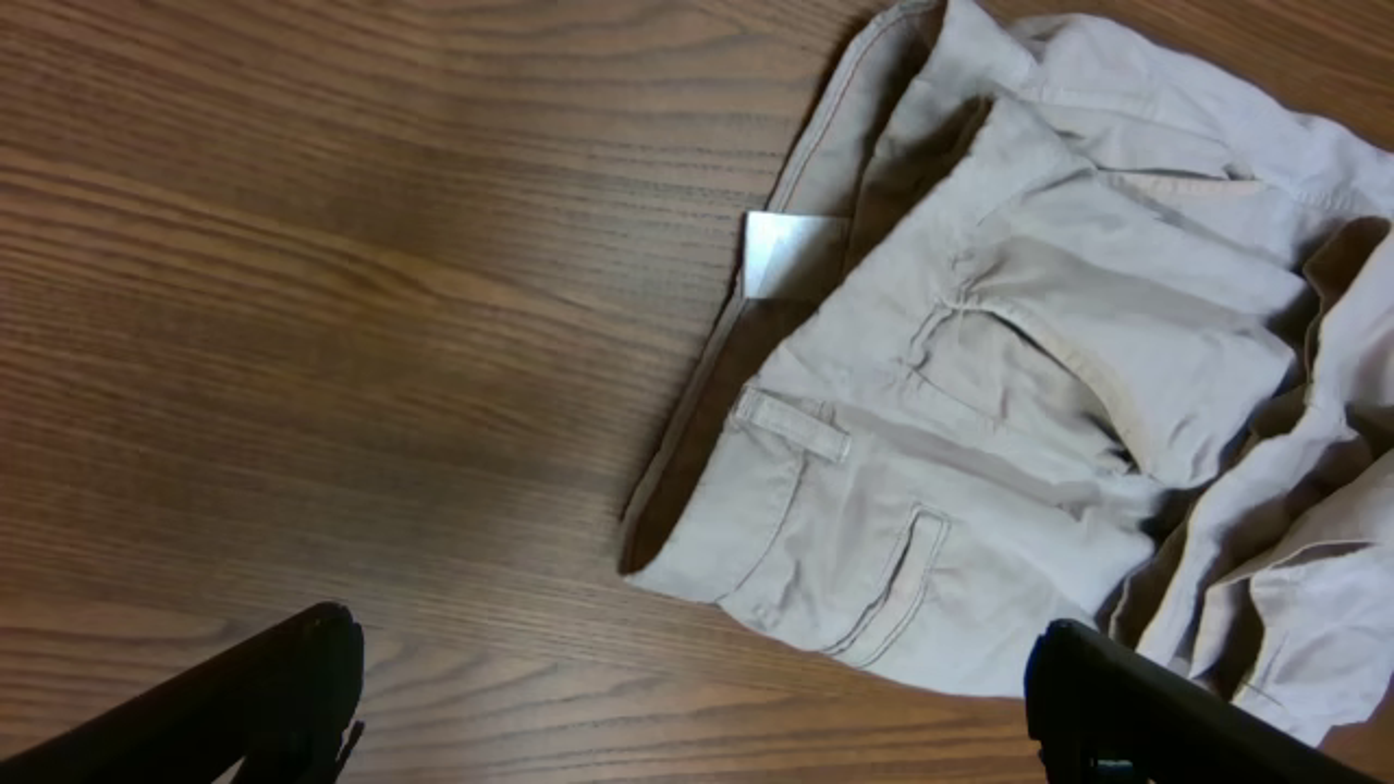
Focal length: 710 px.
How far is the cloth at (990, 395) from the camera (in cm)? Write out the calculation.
True span ≈ 28.2 cm
Opposite edges: (868, 667), (1149, 44)
Span in pixels = sqrt((1149 - 868)^2 + (667 - 44)^2) = 683 px
Distance = focal length * true span / span in pixels = 710 * 28.2 / 683 = 29.3 cm
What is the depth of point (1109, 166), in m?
0.30
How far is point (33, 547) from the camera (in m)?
0.27
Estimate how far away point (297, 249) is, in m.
0.27
